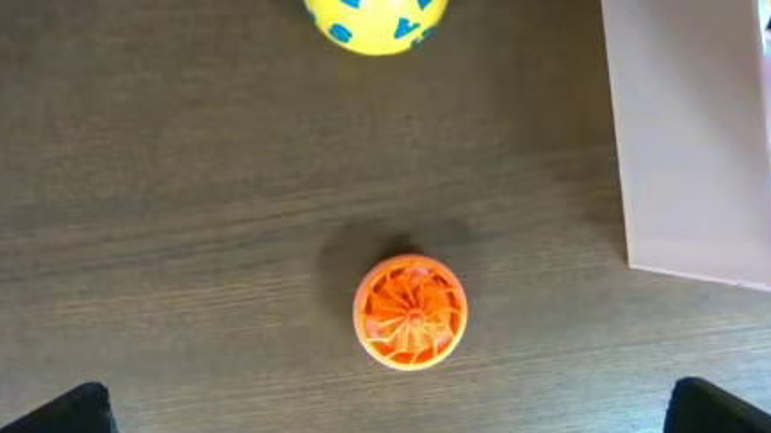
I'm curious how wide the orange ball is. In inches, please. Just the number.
2.1
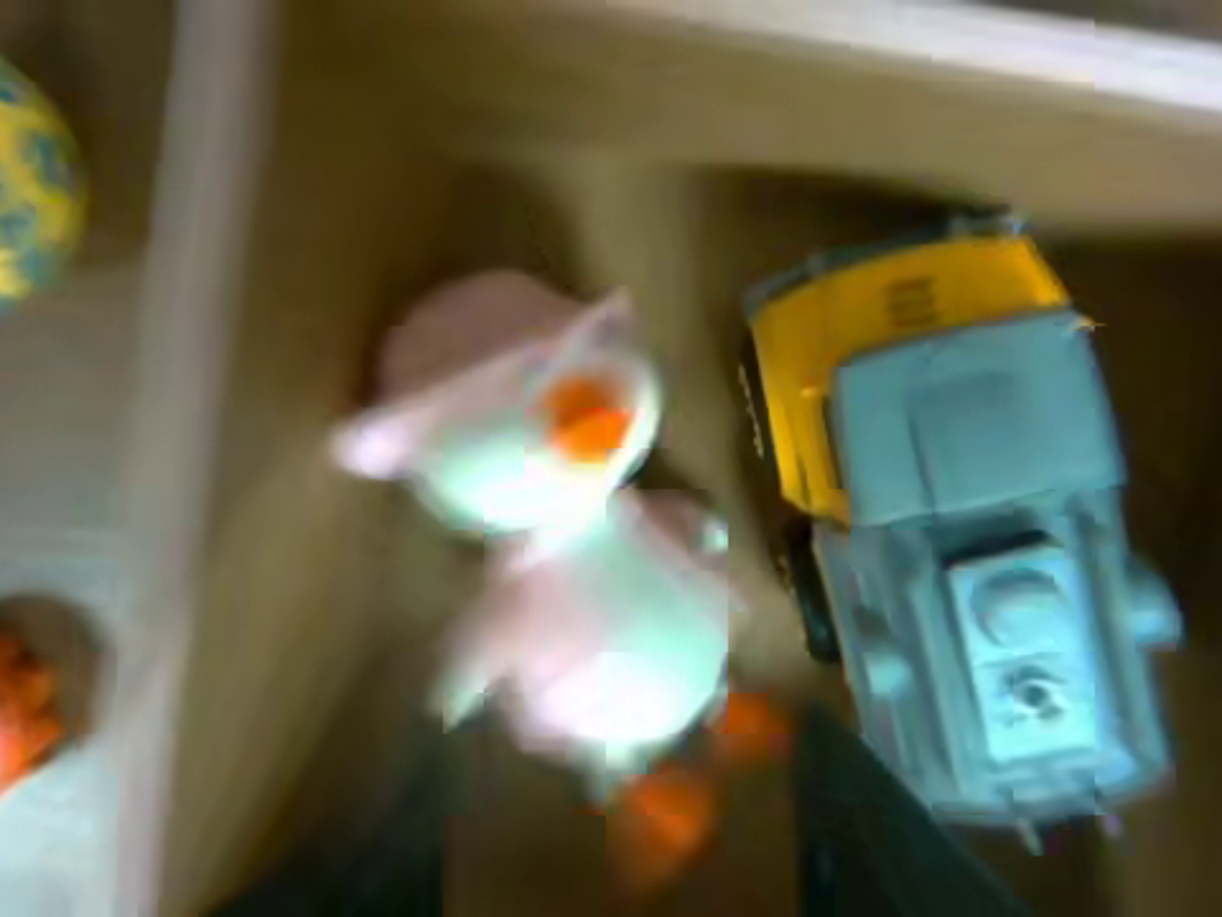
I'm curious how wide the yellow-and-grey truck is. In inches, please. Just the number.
2.5
